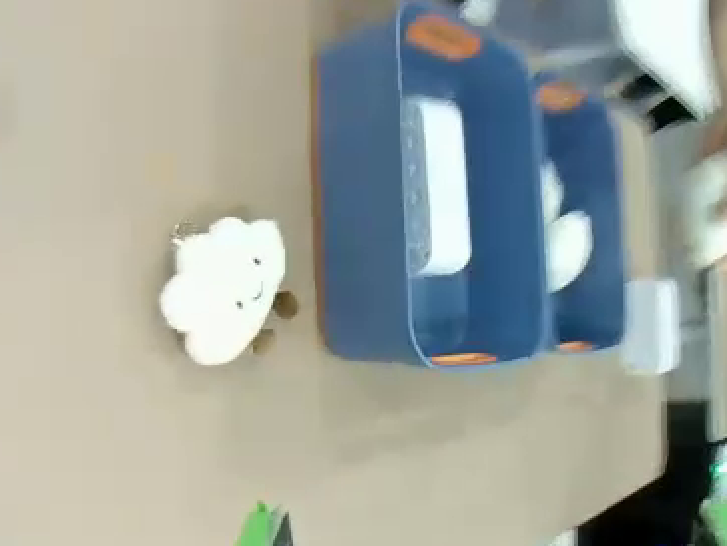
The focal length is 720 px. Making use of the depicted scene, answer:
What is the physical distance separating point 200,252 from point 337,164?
0.472 feet

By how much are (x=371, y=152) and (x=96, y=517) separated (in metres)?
0.30

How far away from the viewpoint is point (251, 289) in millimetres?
448

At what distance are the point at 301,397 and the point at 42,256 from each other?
222mm

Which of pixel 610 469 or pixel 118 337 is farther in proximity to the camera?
pixel 610 469

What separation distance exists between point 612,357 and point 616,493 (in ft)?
0.64

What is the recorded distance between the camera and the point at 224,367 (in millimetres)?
478

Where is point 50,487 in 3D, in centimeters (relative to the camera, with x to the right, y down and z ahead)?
(-18.1, 11.7, 37.4)

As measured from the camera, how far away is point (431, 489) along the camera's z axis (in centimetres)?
63.1

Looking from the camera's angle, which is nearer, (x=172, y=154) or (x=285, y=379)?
(x=172, y=154)

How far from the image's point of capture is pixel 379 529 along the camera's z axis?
574mm

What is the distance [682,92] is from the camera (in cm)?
141.0

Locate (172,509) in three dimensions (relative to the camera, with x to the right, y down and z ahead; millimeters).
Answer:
(-125, 147, 433)

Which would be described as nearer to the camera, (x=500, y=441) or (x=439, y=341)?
(x=439, y=341)

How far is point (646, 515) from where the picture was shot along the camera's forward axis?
2.02m

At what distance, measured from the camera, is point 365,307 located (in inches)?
20.00

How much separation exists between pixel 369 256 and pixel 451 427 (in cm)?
23.3

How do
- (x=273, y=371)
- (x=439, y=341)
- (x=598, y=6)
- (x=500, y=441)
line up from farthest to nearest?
(x=598, y=6)
(x=500, y=441)
(x=439, y=341)
(x=273, y=371)

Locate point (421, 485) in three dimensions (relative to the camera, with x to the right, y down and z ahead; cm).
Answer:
(4.9, 18.7, 61.9)

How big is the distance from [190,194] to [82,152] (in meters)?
0.08

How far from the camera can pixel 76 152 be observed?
0.41 m

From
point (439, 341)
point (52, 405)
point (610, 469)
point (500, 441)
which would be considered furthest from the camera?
point (610, 469)

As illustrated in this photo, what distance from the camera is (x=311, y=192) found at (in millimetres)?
553
